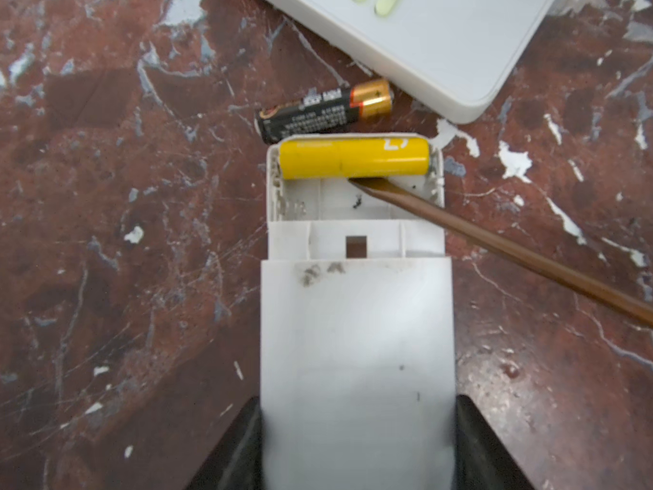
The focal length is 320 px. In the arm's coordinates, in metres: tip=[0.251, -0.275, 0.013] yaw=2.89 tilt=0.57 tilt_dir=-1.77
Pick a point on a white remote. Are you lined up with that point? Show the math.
White remote: pixel (355, 334)
Going straight down, the gripper lands at: (361, 419)
Error right in the image ≈ -0.001 m
Error up in the image ≈ 0.024 m
Image right, in the arm's axes = (cos(yaw), sin(yaw)) = (cos(2.89), sin(2.89)) = (-0.969, 0.249)
Image up, in the arm's axes = (-sin(yaw), cos(yaw)) = (-0.249, -0.969)
Move = error right × image right + error up × image up = -0.001 × (-0.969, 0.249) + 0.024 × (-0.249, -0.969) = (-0.005, -0.024) m
New position = tip + move = (0.251, -0.275) + (-0.005, -0.024) = (0.246, -0.299) m
Length of the move = √((-0.005)² + (-0.024)²) = 0.025 m
Lined up (within 0.02 m)? 0.025 ≥ 0.02, so no
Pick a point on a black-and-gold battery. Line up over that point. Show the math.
Black-and-gold battery: pixel (323, 107)
Going straight down, the gripper lands at: (361, 419)
Error right in the image ≈ -0.011 m
Error up in the image ≈ 0.086 m
Image right, in the arm's axes = (cos(yaw), sin(yaw)) = (cos(2.89), sin(2.89)) = (-0.969, 0.249)
Image up, in the arm's axes = (-sin(yaw), cos(yaw)) = (-0.249, -0.969)
Move = error right × image right + error up × image up = -0.011 × (-0.969, 0.249) + 0.086 × (-0.249, -0.969) = (-0.011, -0.086) m
New position = tip + move = (0.251, -0.275) + (-0.011, -0.086) = (0.240, -0.361) m
Length of the move = √((-0.011)² + (-0.086)²) = 0.087 m
Lined up to begin with (within 0.02 m)? 0.087 ≥ 0.02, so no
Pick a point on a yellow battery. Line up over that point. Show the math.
Yellow battery: pixel (354, 158)
Going straight down, the gripper lands at: (361, 419)
Error right in the image ≈ -0.001 m
Error up in the image ≈ 0.069 m
Image right, in the arm's axes = (cos(yaw), sin(yaw)) = (cos(2.89), sin(2.89)) = (-0.969, 0.249)
Image up, in the arm's axes = (-sin(yaw), cos(yaw)) = (-0.249, -0.969)
Move = error right × image right + error up × image up = -0.001 × (-0.969, 0.249) + 0.069 × (-0.249, -0.969) = (-0.016, -0.067) m
New position = tip + move = (0.251, -0.275) + (-0.016, -0.067) = (0.235, -0.342) m
Length of the move = √((-0.016)² + (-0.067)²) = 0.069 m
Lined up to begin with (within 0.02 m)? 0.069 ≥ 0.02, so no
